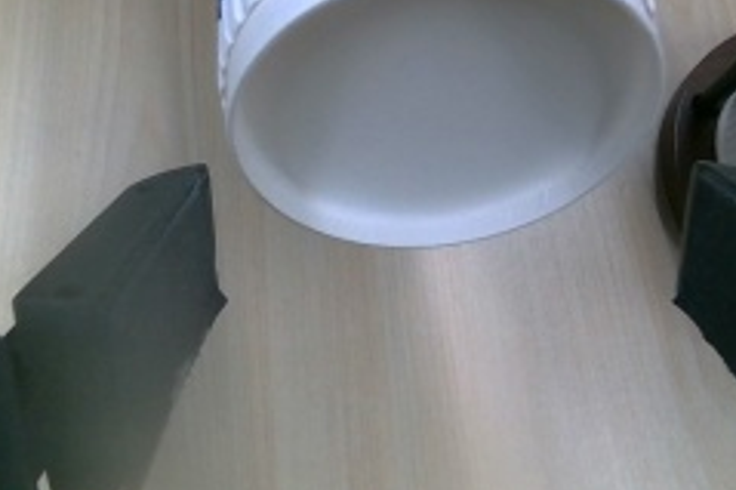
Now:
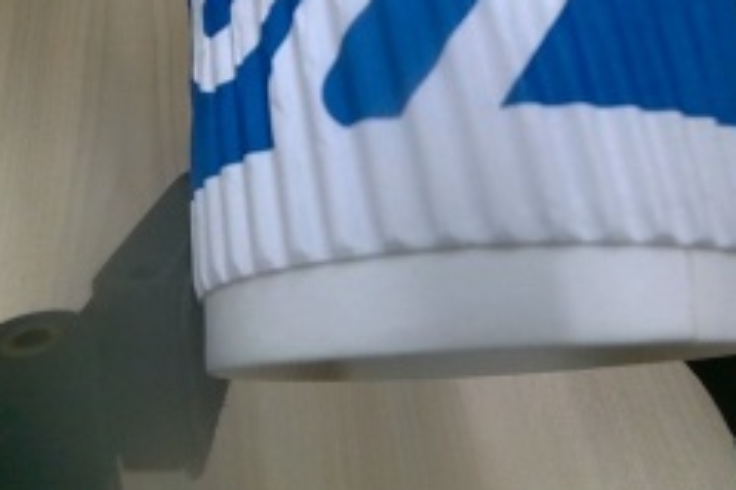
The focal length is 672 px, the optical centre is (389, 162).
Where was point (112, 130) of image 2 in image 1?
[134, 71]
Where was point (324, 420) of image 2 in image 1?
[329, 371]
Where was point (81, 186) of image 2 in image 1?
[104, 127]
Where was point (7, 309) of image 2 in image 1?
[36, 245]
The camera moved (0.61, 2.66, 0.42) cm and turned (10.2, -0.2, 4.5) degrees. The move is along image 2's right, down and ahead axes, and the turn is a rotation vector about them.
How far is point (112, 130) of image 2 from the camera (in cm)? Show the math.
Same point in image 1: (134, 71)
Lens distortion: small
Without the rotation = (134, 71) rotated by (-10.2, 0.2, -4.5) degrees = (136, 211)
Shift in y = 211 - 130 = 81 px
Pixels from centre = 211 - 162 = 49 px
Depth = (focal length * move down - pixels from centre * move ahead) / shift = (672 * 2.66 - 49 * 0.42) / 81 = (1787.52 - 20.58) / 81 = 1766.94 / 81 = 21.8 cm
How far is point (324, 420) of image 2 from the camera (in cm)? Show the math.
Same point in image 1: (329, 371)
Lens distortion: small
Without the rotation = (329, 371) rotated by (-10.2, 0.2, -4.5) degrees = (350, 516)
Shift in y = 516 - 420 = 96 px
Pixels from centre = 516 - 162 = 354 px
Depth = (focal length * move down - pixels from centre * move ahead) / shift = (672 * 2.66 - 354 * 0.42) / 96 = (1787.52 - 148.68) / 96 = 1638.84 / 96 = 17.1 cm
